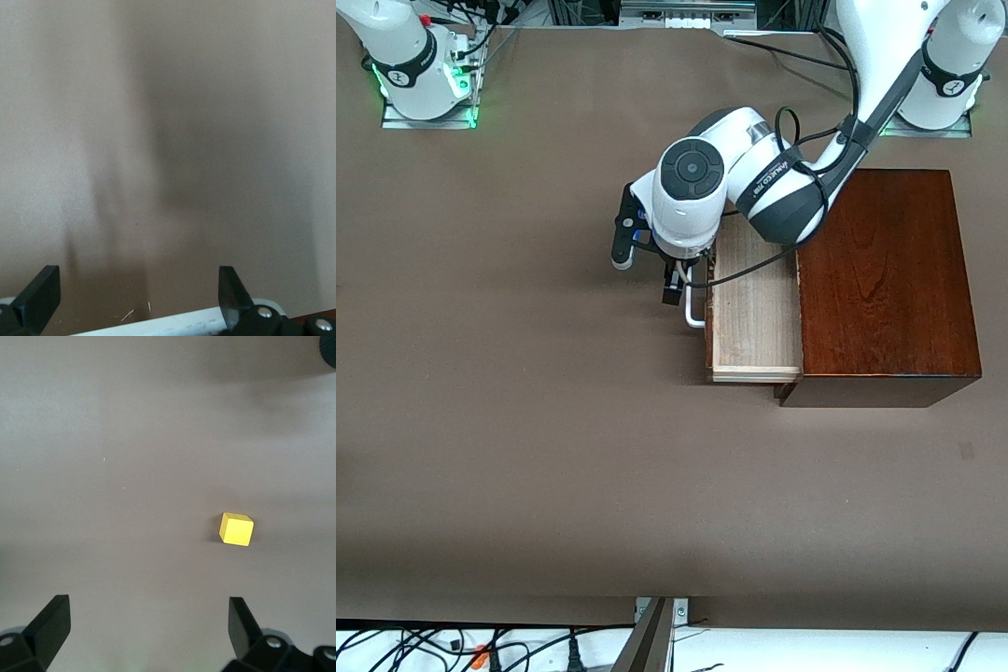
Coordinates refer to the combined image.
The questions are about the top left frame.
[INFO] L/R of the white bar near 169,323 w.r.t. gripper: right
